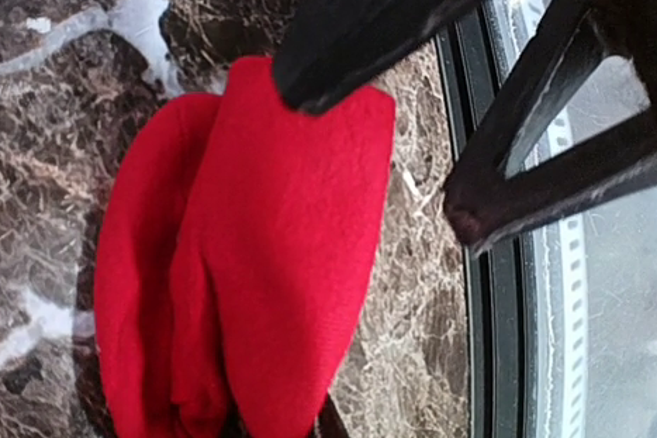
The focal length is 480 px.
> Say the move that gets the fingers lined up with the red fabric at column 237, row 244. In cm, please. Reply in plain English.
For the TCP to aim directly at the red fabric at column 237, row 244, the required in-plane correction is 0.8 cm left and 4.0 cm up.
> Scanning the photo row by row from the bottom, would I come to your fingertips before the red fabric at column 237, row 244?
Yes.
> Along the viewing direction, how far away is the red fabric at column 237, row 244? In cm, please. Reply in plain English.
From the viewpoint of this photo, the red fabric at column 237, row 244 is 7.6 cm away.
